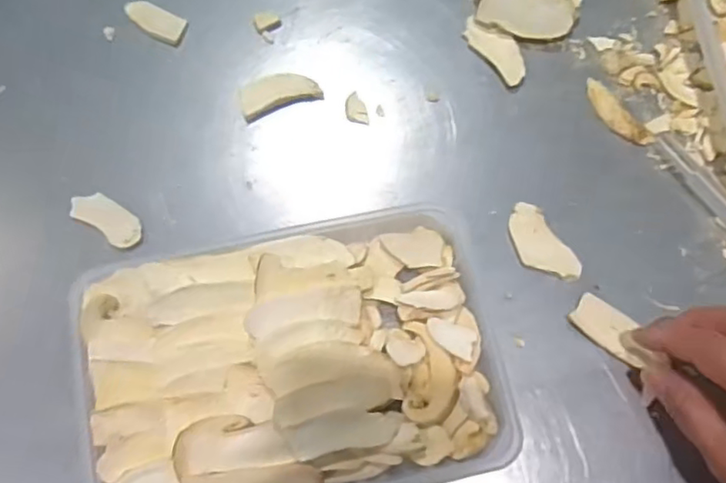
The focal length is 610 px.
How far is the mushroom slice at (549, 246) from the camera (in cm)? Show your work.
Opposite edges: (515, 204), (576, 280)
True size ≈ 6.2 cm
Size in the image = sqrt((576 - 515)^2 + (280 - 204)^2) = 97 px
Distance = focal length * true size / size in the image = 610 * 6.2 / 97 = 39.0 cm
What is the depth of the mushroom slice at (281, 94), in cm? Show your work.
Opposite edges: (240, 108), (317, 83)
True size ≈ 5.4 cm
Size in the image = sqrt((317 - 240)^2 + (108 - 83)^2) = 81 px
Distance = focal length * true size / size in the image = 610 * 5.4 / 81 = 40.7 cm
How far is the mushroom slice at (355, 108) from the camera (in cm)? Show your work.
Opposite edges: (353, 91), (363, 125)
True size ≈ 2.3 cm
Size in the image = sqrt((363 - 353)^2 + (125 - 91)^2) = 35 px
Distance = focal length * true size / size in the image = 610 * 2.3 / 35 = 40.1 cm
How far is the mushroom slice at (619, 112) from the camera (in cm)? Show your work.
Opposite edges: (586, 80), (648, 144)
True size ≈ 6.0 cm
Size in the image = sqrt((648 - 586)^2 + (144 - 80)^2) = 89 px
Distance = focal length * true size / size in the image = 610 * 6.0 / 89 = 41.1 cm
